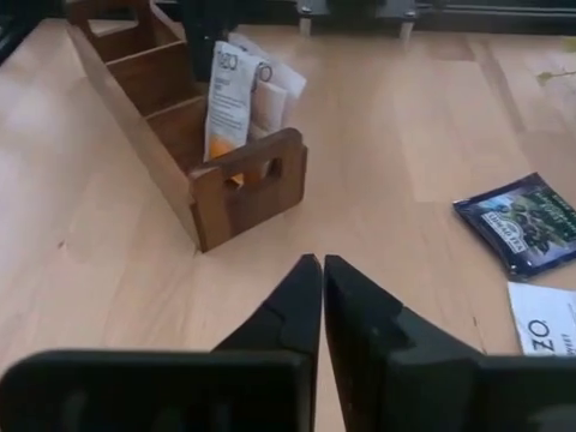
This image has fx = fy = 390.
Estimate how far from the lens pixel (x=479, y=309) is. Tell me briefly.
It's 22.5 centimetres away.
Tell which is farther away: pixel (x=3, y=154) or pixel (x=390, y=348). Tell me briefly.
Pixel (x=3, y=154) is farther.
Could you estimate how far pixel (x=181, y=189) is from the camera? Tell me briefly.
It's about 22.2 centimetres away.
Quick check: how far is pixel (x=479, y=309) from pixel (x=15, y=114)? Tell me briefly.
Roughly 38.4 centimetres in a straight line.
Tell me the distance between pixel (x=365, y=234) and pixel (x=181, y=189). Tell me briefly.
Just about 12.0 centimetres.
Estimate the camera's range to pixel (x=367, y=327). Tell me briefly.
I'd say 7.0 centimetres.
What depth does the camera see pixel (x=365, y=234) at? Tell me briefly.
Looks like 25.6 centimetres.
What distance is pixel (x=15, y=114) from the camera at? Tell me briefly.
Pixel (x=15, y=114) sits about 32.7 centimetres away.
